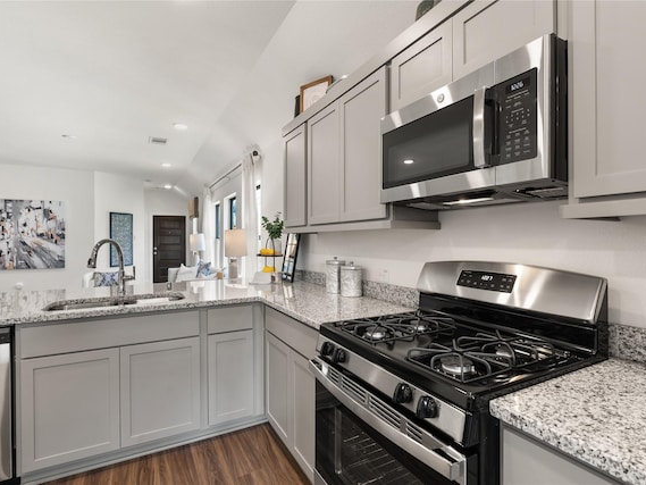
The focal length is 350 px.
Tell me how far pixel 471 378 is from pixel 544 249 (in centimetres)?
67

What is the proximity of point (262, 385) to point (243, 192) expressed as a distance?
9.56 feet

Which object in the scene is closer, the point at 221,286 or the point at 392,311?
the point at 392,311

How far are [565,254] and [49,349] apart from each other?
93.9 inches

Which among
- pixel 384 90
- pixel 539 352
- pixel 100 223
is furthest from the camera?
pixel 100 223

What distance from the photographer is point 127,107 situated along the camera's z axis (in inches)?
141

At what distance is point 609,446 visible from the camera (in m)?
0.63

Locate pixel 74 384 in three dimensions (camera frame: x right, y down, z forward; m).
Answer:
(-1.32, 0.75, 1.89)

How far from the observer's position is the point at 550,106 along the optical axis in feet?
3.14

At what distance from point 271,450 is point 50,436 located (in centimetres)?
118

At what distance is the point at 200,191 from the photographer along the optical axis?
814 cm

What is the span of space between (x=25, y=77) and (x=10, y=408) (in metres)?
2.65

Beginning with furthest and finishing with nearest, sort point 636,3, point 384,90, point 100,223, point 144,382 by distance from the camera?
1. point 100,223
2. point 144,382
3. point 384,90
4. point 636,3

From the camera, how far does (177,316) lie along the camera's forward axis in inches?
83.7

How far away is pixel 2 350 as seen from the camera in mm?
1722

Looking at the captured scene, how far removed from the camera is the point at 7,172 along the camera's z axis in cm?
591

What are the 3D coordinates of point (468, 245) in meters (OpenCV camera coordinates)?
(0.67, 0.02, 1.63)

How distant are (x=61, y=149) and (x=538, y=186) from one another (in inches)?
237

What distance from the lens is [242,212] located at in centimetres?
499

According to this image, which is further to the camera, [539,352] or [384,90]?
[384,90]

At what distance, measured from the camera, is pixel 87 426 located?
6.30 ft

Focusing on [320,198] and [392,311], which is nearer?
[392,311]

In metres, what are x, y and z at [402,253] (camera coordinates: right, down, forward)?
(0.45, 0.07, 2.03)
